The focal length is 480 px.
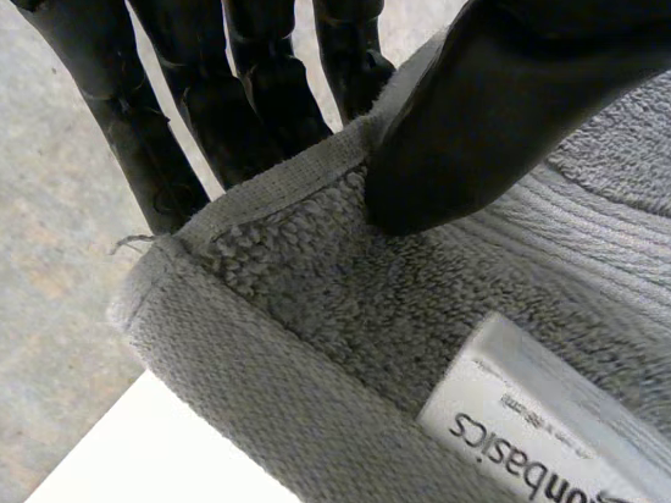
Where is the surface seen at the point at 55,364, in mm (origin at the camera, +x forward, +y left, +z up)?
(536, 318, -128)

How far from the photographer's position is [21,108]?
1.699ft

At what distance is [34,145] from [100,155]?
0.067 m

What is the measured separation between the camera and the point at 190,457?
0.336 m

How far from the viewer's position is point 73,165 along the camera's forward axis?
544 millimetres

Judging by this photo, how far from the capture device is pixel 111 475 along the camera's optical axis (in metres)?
0.406

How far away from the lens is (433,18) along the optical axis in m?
0.809

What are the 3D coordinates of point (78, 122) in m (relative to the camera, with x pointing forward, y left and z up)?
(0.546, 0.297, 0.149)

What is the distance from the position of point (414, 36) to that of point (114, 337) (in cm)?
64.5

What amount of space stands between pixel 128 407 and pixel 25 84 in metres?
0.374

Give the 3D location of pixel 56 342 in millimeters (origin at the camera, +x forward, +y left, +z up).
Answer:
(537, 317, -104)

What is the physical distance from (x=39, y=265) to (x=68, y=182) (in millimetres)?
99

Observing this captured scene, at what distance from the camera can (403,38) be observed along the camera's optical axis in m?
0.777

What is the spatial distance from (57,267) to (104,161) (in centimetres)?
13.4

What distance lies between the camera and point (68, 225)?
54.1 cm

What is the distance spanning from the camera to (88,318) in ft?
1.813

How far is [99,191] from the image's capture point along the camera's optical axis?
1.827ft

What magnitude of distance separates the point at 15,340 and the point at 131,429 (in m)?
0.181
